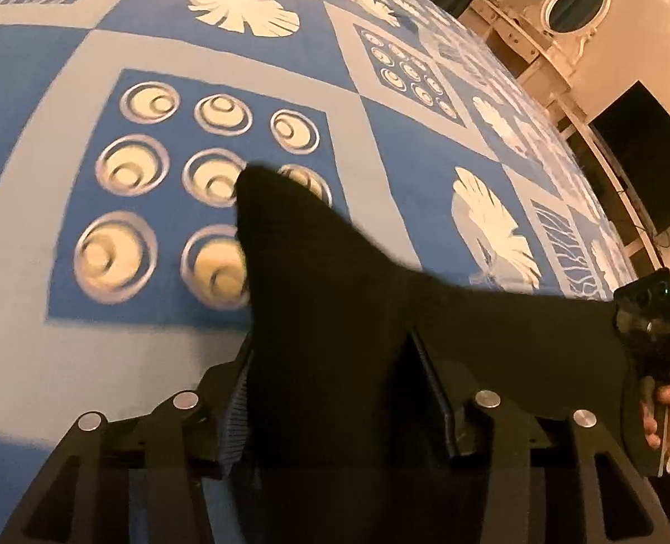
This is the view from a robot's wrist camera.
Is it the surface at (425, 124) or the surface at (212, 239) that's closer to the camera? surface at (212, 239)
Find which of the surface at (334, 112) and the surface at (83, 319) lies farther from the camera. surface at (334, 112)
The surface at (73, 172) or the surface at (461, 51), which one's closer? surface at (73, 172)
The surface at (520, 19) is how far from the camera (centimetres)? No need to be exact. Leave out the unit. 199
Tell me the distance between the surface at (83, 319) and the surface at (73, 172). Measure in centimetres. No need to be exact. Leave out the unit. 7
